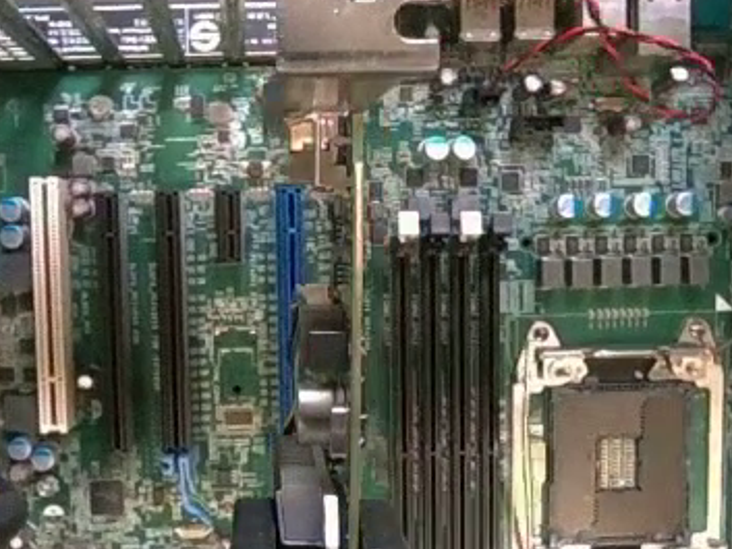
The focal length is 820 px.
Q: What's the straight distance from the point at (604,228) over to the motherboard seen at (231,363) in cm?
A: 13.9 centimeters
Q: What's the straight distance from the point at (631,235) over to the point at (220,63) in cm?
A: 15.5 centimeters
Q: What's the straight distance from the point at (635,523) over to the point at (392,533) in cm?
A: 19.5 centimeters
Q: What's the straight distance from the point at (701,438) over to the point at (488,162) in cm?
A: 12.5 centimeters
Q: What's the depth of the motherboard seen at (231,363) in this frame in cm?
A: 28.2 centimeters
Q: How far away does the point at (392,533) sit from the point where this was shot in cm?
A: 13.6 centimeters
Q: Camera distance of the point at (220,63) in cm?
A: 28.1 centimeters
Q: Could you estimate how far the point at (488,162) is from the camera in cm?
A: 29.3 centimeters
